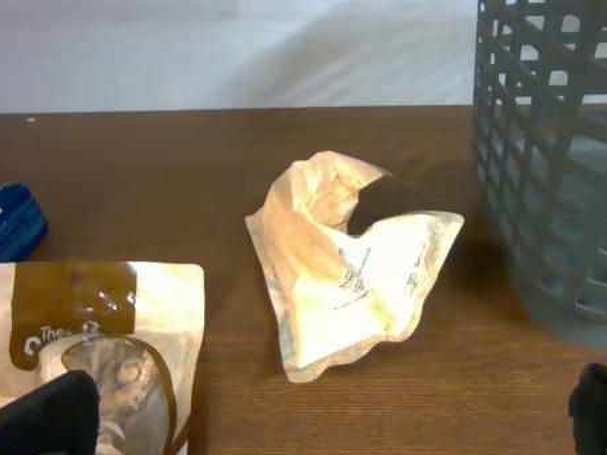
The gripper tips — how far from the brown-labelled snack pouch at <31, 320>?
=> 23.7 cm
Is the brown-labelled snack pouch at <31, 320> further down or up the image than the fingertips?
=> up
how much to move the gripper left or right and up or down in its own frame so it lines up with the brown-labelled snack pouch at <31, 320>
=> 18.3 cm to the left, 7.7 cm down
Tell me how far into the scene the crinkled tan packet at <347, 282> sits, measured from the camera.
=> 27.1 cm
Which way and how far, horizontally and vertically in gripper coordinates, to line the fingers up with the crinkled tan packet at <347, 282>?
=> 0.2 cm to the left, 7.0 cm down
